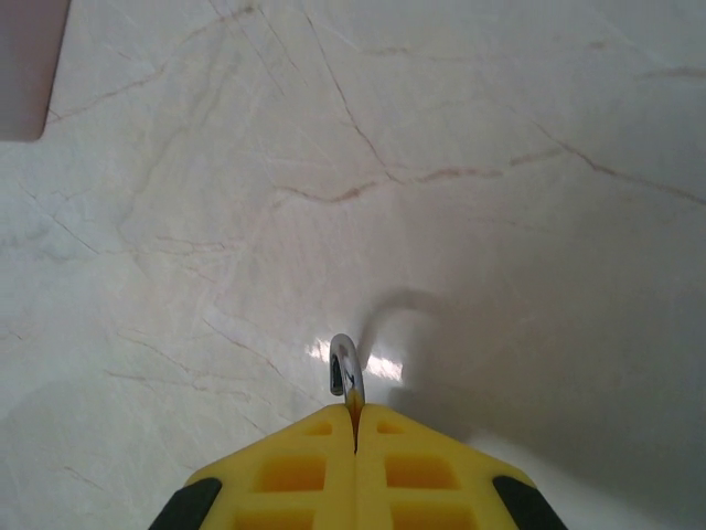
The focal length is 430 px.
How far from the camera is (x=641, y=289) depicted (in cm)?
7.7

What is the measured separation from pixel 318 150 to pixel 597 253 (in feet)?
0.212

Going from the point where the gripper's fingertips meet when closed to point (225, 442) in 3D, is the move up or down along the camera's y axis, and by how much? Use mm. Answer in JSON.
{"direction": "down", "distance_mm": 24}

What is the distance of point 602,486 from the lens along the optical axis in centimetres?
8.7

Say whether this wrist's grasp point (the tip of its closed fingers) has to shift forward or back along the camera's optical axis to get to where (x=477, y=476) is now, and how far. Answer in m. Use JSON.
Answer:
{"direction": "back", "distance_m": 0.029}

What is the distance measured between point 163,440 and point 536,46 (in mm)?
170

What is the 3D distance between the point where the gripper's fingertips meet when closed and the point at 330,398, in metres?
0.026

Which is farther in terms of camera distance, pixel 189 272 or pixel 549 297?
pixel 189 272

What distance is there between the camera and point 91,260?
0.540 feet

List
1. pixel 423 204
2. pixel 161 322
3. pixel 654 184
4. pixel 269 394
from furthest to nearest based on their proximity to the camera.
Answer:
pixel 161 322 → pixel 269 394 → pixel 423 204 → pixel 654 184

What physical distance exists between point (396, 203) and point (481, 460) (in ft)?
0.180

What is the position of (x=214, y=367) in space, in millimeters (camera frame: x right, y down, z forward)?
(-43, 32, 140)

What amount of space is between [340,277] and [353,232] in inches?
0.48

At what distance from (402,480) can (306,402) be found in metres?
0.054

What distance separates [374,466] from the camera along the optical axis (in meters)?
0.067

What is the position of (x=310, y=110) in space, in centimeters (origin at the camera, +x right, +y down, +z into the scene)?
(-0.9, -3.8, 10.5)

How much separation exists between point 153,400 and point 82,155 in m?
0.093

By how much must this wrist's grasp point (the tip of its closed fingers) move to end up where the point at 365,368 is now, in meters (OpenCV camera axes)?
(0.003, -0.009, 0.018)

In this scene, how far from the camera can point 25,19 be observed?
0.141 metres

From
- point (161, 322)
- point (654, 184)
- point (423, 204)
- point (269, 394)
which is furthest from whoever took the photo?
point (161, 322)

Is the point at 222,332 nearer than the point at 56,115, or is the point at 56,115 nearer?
the point at 222,332

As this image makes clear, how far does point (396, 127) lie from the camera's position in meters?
0.095

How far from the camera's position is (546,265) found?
8.4cm

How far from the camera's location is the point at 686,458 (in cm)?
7.8

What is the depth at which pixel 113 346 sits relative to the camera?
0.552 ft

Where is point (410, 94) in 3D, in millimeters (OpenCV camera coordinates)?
(13, -37, 92)

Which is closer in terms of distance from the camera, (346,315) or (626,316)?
(626,316)
